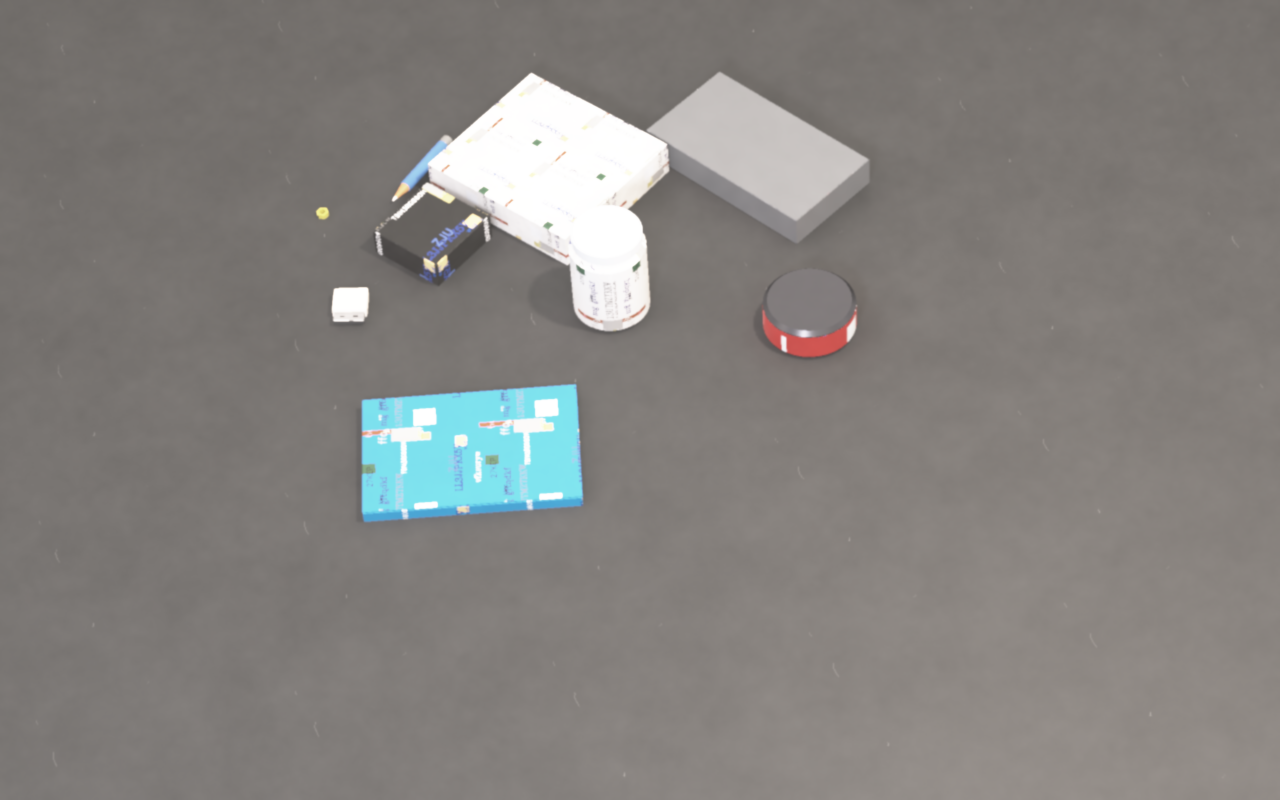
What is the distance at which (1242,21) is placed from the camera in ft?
10.902

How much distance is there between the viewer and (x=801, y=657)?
283.6 cm

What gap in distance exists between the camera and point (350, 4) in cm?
340.3

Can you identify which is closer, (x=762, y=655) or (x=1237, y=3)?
(x=762, y=655)

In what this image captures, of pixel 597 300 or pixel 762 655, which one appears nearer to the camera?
pixel 762 655

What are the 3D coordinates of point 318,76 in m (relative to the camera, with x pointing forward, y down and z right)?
(3.335, -0.319, -0.317)

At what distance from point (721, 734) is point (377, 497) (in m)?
0.392

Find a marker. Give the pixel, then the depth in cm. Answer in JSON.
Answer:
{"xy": [422, 167], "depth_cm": 322.9}

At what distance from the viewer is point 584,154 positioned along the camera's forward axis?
3192mm

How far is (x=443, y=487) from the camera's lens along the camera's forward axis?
2962mm

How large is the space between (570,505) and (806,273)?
32.2cm

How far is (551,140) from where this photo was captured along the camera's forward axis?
3.207 m

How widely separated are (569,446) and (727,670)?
278mm

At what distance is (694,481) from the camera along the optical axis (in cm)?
296.8

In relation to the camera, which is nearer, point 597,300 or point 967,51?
point 597,300

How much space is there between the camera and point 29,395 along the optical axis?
3.074 m

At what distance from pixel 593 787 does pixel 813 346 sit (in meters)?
0.501

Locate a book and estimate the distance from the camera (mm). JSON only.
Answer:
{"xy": [471, 453], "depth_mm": 2987}

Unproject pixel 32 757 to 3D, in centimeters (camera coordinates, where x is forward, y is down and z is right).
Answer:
(280.6, 29.7, -50.4)
